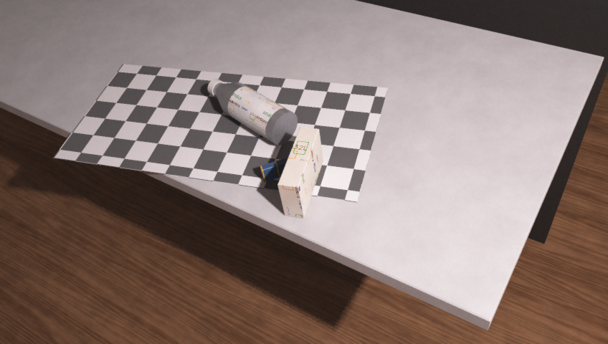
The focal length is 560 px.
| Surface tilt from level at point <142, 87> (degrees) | 0 |
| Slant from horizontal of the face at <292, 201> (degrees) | 90 |
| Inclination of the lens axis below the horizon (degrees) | 48 |
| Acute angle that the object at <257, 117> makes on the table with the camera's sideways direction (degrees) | 43 |
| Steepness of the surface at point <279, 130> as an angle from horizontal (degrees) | 90 |
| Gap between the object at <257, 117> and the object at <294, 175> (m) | 0.052 |
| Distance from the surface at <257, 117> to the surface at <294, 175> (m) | 0.168 |
